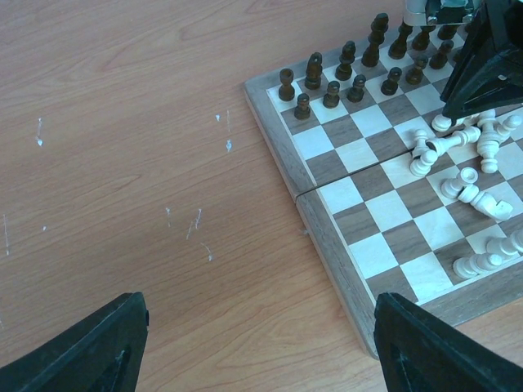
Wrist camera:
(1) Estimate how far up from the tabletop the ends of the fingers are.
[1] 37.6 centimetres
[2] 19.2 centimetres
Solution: 2
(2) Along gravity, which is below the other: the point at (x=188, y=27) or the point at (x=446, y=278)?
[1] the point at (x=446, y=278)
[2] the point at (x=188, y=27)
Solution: 2
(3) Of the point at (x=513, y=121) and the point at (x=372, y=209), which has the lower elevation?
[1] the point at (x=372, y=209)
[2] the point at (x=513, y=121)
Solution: 1
